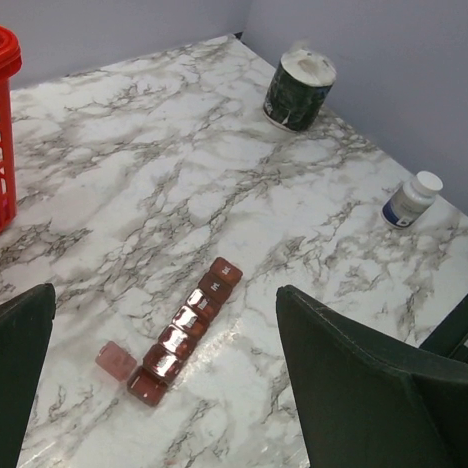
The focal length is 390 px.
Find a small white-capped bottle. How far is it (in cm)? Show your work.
Position in the image: (415, 195)
Edges: (400, 187), (424, 211)
Apparent span = √((424 - 400)² + (211 - 187)²) = 34 px
True span ≈ 5.0 cm
Distance = focal length × true span / apparent span = 390 × 5.0 / 34 = 57.4 cm
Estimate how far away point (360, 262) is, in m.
0.57
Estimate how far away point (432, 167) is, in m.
0.72
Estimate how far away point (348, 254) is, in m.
0.58
